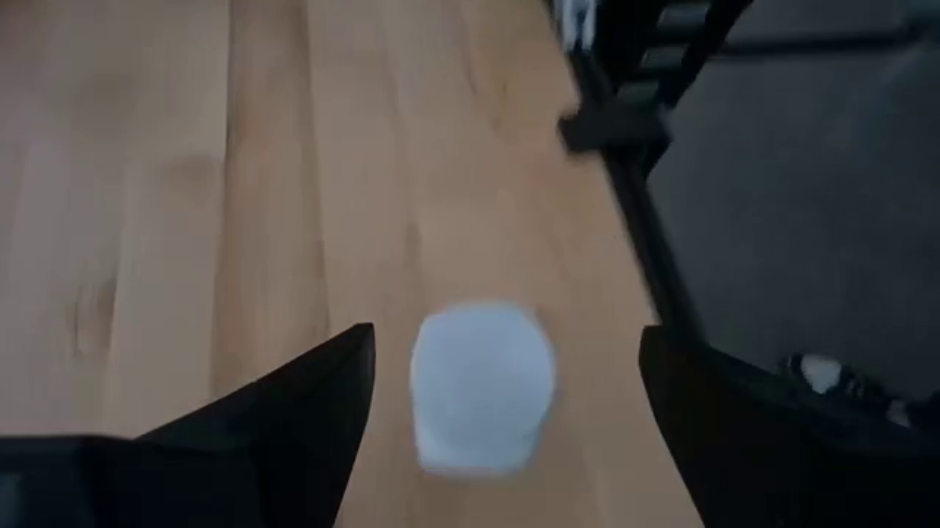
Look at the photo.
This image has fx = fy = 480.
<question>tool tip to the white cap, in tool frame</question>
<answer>left: 7 millimetres, down: 9 millimetres and forward: 14 millimetres</answer>
